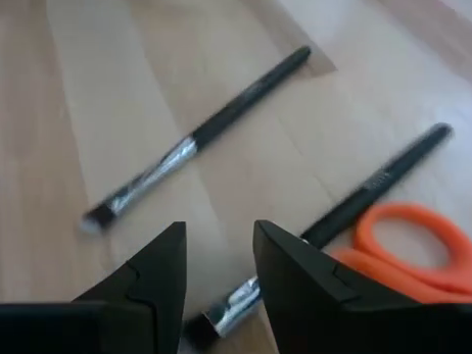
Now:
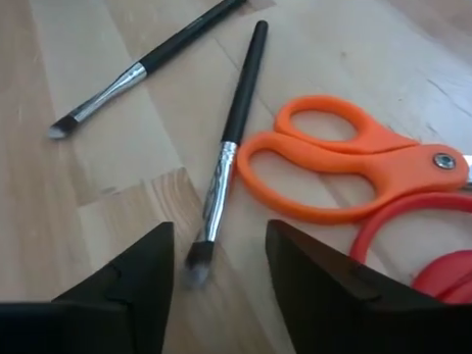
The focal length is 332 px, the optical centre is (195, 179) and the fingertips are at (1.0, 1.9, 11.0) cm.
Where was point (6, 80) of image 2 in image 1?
[28, 142]
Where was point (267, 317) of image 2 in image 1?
out of view
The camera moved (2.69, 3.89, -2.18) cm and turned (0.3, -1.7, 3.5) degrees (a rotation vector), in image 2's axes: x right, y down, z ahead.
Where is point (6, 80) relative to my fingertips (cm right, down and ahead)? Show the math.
Same point in image 1: (28, 142)
Lens distortion: small
Without the rotation = (28, 142) rotated by (-0.3, 1.7, -3.5) degrees = (38, 154)
Shift in y = 154 - 80 = 74 px
Pixels from centre = 154 - 179 = -25 px
Depth = (focal length * move down - pixels from centre * move ahead) / shift = (332 * 3.89 - (-25) * (-2.18)) / 74 = (1291.48 - 54.5) / 74 = 1236.98 / 74 = 16.7 cm
Right of the camera = (x - centre x) * depth / focal length = (6 - 195) * 16.7 / 332 = -9.5 cm
Down from the camera = (y - centre y) * depth / focal length = (80 - 179) * 16.7 / 332 = -5.0 cm
From the fingertips = (right, down, depth) - fingertips = (-9.5, -5.0, 16.7) - (1.0, 1.9, 11.0) = (-10.5, -6.9, 5.7) cm
Would closing now pinch that exact spot? no
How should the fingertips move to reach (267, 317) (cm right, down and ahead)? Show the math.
Same point in image 1: out of view, so can't triangulate
Depth ~ 9.7 cm
Right of the camera = (x - centre x) * depth / focal length = (267 - 195) * 9.7 / 332 = 2.1 cm
Down from the camera = (y - centre y) * depth / focal length = (317 - 179) * 9.7 / 332 = 4.0 cm
From the fingertips = (right, down, depth) - fingertips = (2.1, 4.0, 9.7) - (1.0, 1.9, 11.0) = (1.1, 2.1, -1.3) cm
Would closing now pinch that exact spot? maybe
